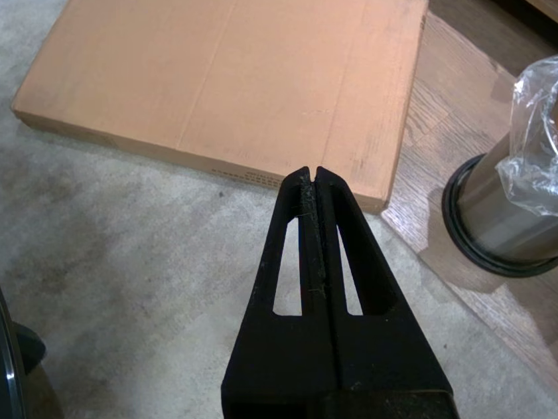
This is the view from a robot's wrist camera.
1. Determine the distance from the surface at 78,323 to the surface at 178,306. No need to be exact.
Approximately 17 centimeters.
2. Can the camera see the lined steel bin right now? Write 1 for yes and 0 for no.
1
